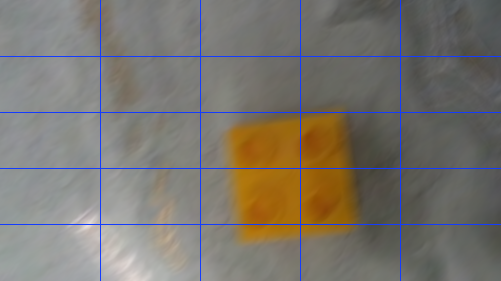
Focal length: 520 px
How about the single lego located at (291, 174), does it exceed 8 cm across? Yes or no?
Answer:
no
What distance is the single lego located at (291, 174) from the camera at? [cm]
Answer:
13.7 cm
